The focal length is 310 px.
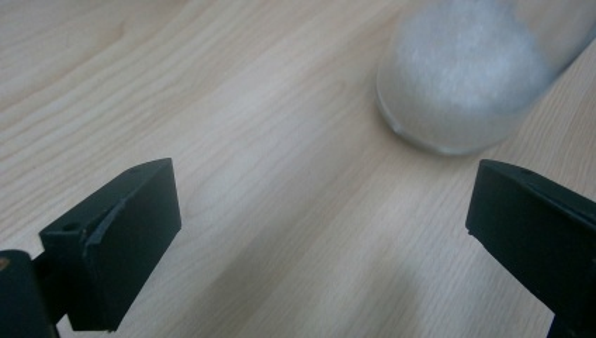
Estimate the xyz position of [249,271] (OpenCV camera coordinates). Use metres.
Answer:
(-0.024, 0.050, 0.151)

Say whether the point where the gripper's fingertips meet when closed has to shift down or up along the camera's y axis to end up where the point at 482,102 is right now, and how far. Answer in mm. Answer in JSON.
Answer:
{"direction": "up", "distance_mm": 37}

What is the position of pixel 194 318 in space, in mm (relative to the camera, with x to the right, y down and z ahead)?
(-48, 69, 141)

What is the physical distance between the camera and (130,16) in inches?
8.96

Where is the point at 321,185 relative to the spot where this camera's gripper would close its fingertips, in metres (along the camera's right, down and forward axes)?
(0.003, 0.007, 0.060)

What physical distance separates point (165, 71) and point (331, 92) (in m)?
0.11

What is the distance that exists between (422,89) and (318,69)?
7.2 cm

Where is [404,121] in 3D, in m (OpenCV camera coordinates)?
(0.063, -0.028, 0.181)

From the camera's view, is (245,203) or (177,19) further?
(177,19)

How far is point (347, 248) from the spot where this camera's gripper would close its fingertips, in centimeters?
6.4

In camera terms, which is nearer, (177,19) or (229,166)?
(229,166)

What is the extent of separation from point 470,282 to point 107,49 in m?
0.27

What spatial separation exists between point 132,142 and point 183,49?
0.255 ft

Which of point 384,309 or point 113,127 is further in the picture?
point 113,127

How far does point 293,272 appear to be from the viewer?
153 millimetres

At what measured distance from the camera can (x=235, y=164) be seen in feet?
0.57

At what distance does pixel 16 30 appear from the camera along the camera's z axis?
21.3 cm

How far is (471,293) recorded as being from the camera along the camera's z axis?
0.15 metres

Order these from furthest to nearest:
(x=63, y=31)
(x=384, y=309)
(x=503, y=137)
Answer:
(x=63, y=31) > (x=503, y=137) > (x=384, y=309)

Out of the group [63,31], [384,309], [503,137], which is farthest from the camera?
[63,31]

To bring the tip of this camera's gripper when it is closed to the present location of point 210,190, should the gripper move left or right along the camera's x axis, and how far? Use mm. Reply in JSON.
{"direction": "left", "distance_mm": 58}

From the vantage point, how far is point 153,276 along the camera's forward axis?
0.484ft

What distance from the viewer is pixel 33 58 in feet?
0.67

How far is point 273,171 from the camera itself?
17.3 cm

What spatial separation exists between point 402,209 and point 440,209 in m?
0.02

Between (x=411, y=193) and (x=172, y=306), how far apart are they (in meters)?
0.14

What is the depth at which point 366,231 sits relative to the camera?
0.538 ft
